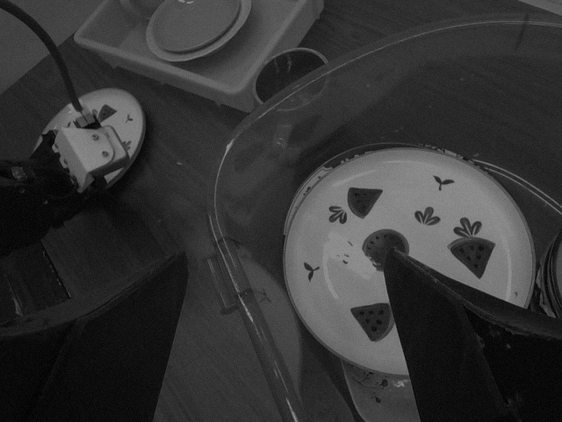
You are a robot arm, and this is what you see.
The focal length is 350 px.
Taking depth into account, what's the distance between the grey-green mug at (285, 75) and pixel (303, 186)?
It comes to 0.161 meters.

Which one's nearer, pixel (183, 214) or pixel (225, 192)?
Pixel (225, 192) is closest.

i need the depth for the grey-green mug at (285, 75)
It's 0.425 meters away.

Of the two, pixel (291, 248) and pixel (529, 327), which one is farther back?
The farther one is pixel (291, 248).

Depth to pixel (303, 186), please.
The camera is 0.355 meters from pixel (303, 186).

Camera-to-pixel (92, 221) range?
Roughly 0.495 meters.

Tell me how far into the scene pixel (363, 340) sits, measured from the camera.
It's about 0.282 meters away.

